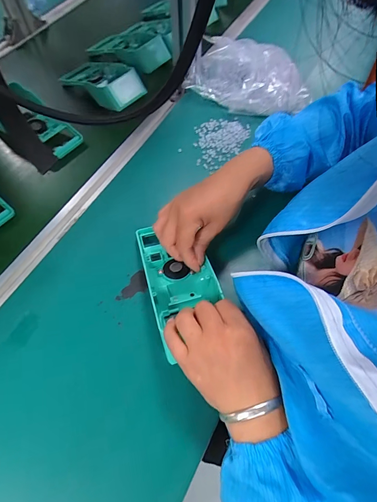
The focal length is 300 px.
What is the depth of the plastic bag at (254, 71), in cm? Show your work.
Edges: (189, 68), (311, 98)
Real size ≈ 23.7 cm
Apparent size = √((311 - 189)² + (98 - 68)²) = 126 px
Depth = focal length × real size / apparent size = 300 × 23.7 / 126 = 56.4 cm
